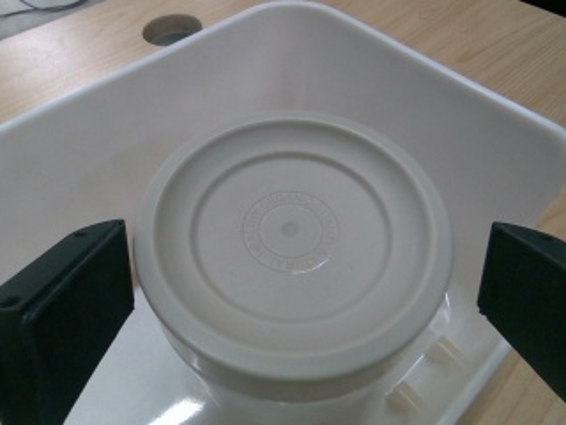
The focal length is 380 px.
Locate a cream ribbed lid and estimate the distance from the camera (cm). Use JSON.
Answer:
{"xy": [292, 234], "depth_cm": 9.8}

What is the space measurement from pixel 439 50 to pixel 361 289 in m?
0.274

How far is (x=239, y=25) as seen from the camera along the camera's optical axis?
151 millimetres

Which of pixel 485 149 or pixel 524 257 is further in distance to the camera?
pixel 485 149

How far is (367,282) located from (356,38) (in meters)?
0.100

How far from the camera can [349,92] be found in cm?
16.1

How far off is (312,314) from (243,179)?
0.043 meters

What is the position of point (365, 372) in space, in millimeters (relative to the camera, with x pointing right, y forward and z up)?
(17, 80, -33)

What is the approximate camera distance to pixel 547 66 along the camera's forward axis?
28.7cm

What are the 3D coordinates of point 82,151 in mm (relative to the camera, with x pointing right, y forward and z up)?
(-71, 133, 22)

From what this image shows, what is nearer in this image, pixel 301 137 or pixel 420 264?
pixel 420 264

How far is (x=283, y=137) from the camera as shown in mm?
114

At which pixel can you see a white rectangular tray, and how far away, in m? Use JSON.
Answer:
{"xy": [30, 177], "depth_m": 0.125}

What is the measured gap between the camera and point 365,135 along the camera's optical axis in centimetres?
11.0

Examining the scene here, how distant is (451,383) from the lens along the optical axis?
0.516 feet

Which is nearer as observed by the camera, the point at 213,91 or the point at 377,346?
the point at 377,346

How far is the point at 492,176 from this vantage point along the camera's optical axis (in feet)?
0.442

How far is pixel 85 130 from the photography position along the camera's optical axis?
0.130 meters

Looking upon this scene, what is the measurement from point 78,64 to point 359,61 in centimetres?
24.0
